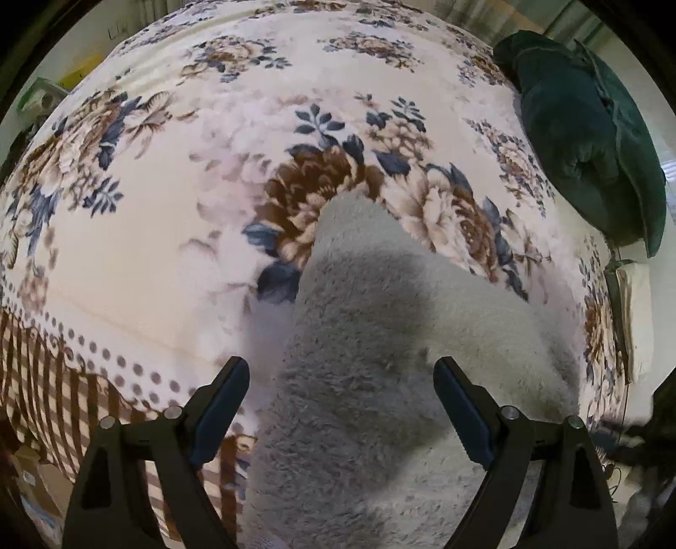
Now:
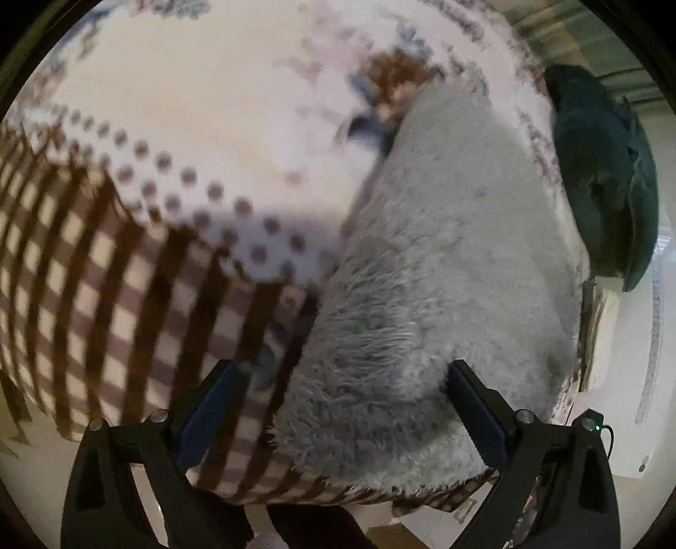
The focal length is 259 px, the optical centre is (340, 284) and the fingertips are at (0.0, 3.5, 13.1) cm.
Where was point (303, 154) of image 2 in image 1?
[221, 337]
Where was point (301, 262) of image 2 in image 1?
[244, 420]
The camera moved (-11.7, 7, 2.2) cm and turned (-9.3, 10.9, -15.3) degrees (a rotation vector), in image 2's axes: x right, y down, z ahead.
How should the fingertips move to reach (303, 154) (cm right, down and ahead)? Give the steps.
Same point in image 1: (221, 337)
Lens distortion: too large to triangulate
Depth: about 16.0 cm
Right of the camera: about -2.5 cm
Down from the camera: about -8.9 cm
Offset = (right, down, depth) - fingertips = (-2.5, -8.9, 16.0) - (0.0, 3.5, 13.1) = (-2.5, -12.4, 2.9) cm
Between the fingers? no
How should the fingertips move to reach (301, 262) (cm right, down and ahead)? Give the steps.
Same point in image 1: (244, 420)
Lens distortion: too large to triangulate
Depth: about 16.0 cm
Right of the camera = (x - centre x) * depth / focal length = (301 - 340) * 16.0 / 259 = -2.4 cm
Down from the camera = (y - centre y) * depth / focal length = (262 - 284) * 16.0 / 259 = -1.4 cm
Offset = (right, down, depth) - fingertips = (-2.4, -1.4, 16.0) - (0.0, 3.5, 13.1) = (-2.4, -4.9, 2.9) cm
Between the fingers? no
